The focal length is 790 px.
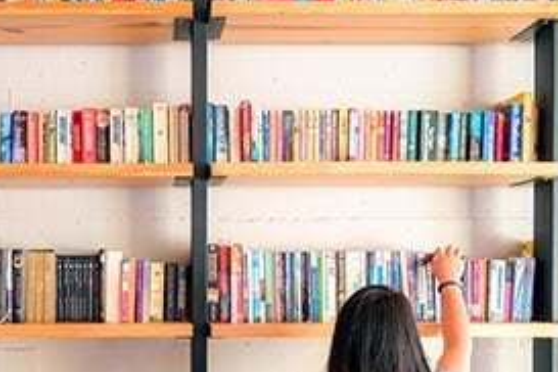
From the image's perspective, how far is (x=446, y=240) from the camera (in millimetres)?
2313

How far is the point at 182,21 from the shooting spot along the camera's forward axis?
2.06 meters

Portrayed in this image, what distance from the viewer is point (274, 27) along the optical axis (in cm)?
213

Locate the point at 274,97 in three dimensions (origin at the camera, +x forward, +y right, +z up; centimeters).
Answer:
(231, -2, 25)

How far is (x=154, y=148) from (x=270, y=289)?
0.47 metres

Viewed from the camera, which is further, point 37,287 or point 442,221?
point 442,221

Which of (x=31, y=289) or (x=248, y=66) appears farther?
(x=248, y=66)

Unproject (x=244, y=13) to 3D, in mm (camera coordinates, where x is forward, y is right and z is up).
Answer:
(1976, -88, 413)

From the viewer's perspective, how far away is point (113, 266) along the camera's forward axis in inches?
77.5

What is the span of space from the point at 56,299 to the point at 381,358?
2.90ft

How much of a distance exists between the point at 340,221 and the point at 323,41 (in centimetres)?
50

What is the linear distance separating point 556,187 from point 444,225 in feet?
1.05

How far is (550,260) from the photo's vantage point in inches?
83.6

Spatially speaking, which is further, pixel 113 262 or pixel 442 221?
pixel 442 221

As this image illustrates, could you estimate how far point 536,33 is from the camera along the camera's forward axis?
7.39 feet

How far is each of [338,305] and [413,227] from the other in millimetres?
381

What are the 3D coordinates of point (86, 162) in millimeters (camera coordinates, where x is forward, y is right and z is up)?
(2003, -491, 61)

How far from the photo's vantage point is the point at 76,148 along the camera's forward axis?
202 cm

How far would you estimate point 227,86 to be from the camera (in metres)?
2.29

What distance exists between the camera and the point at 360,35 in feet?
7.40

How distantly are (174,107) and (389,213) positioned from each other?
2.26 feet
